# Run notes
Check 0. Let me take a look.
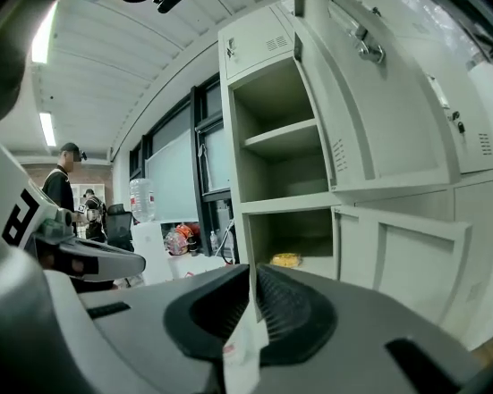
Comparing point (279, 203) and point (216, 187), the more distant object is point (216, 187).
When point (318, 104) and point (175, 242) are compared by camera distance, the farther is point (175, 242).
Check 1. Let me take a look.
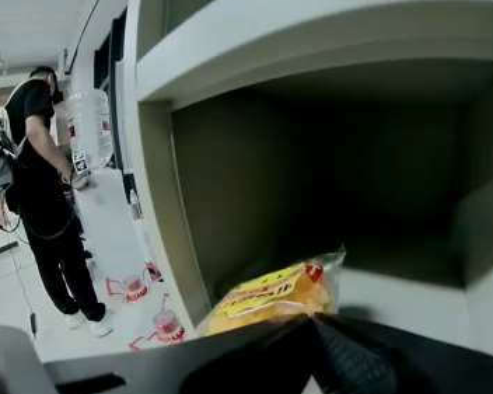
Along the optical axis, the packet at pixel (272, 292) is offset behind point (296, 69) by 1.4 inches.
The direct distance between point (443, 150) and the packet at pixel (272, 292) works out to 16.0 inches.
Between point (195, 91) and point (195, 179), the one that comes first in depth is point (195, 91).
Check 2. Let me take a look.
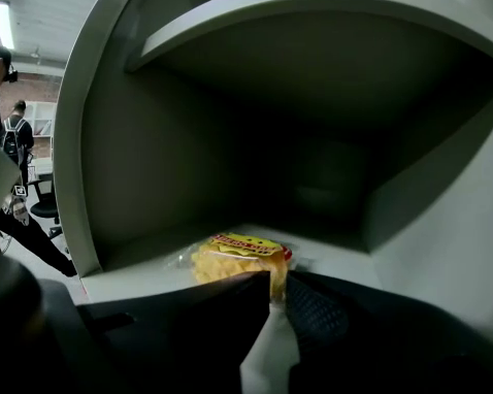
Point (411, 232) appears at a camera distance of 3.8 inches.
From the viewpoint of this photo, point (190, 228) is 9.4 inches away.
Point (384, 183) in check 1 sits 14.9 inches from the camera.
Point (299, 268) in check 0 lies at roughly 15.3 inches from the camera.
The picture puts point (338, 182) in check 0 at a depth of 10.1 inches.
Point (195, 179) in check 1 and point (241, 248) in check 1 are 4.2 inches apart.
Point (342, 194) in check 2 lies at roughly 13.3 inches from the camera.
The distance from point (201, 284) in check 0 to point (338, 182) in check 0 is 12.0 inches.
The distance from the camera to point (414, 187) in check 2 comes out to 4.1 inches.
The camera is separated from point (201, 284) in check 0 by 2.6 inches.
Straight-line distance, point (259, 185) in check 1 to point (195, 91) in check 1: 6.6 inches.
